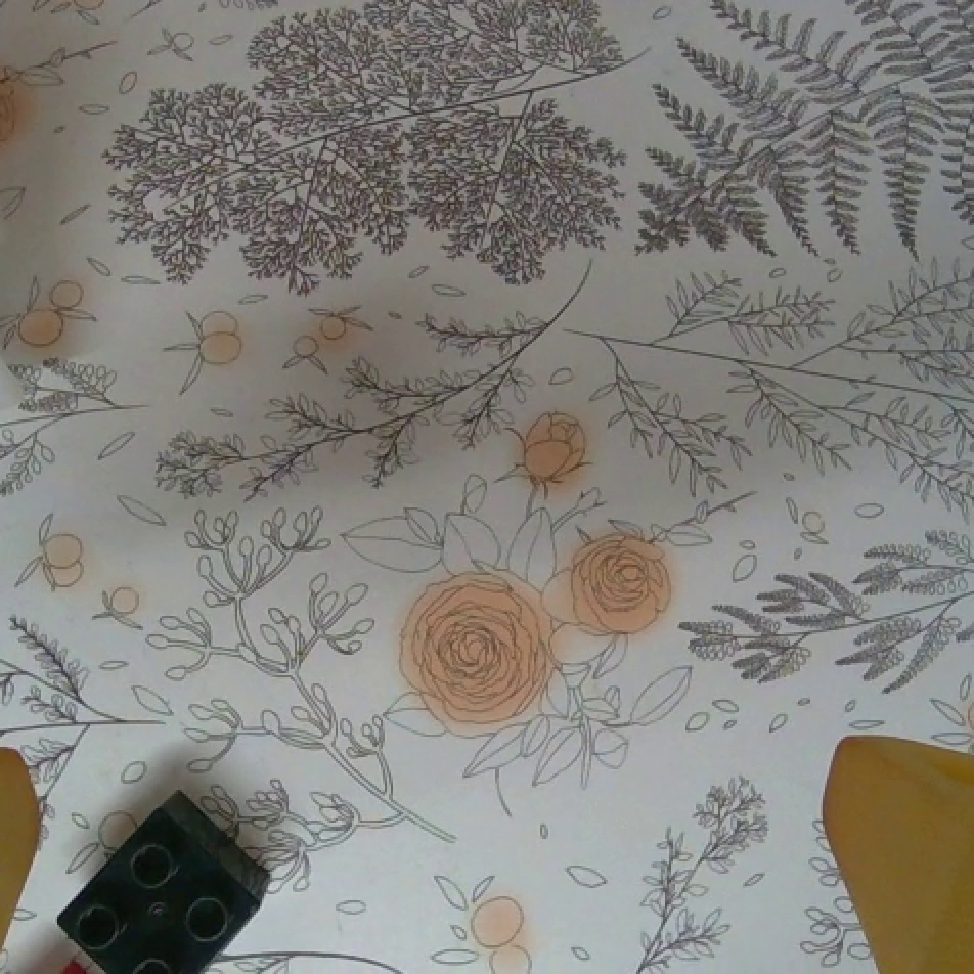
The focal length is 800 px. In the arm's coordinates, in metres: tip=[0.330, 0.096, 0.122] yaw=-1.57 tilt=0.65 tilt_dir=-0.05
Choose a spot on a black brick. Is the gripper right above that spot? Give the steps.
Black brick: at (166, 893)
Going straight down, the gripper lands at: (412, 719)
Gap right in the image ≈ -0.054 m
Gap up in the image ≈ -0.034 m
Image right, in the arm's axes = (cos(yaw), sin(yaw)) = (cos(-1.57), sin(-1.57)) = (0.001, -1.000)
Image up, in the arm's axes = (-sin(yaw), cos(yaw)) = (1.000, 0.001)
Move = gap right · image right + gap up · image up = -0.054 · (0.001, -1.000) + (-0.034) · (1.000, 0.001) = (-0.034, 0.054) m
Goal = tip + move = (0.330, 0.096) + (-0.034, 0.054) = (0.296, 0.150) m
Distance to move = √((-0.034)² + 0.054²) = 0.064 m
Lined up (within 0.02 m)? 0.064 ≥ 0.02, so no
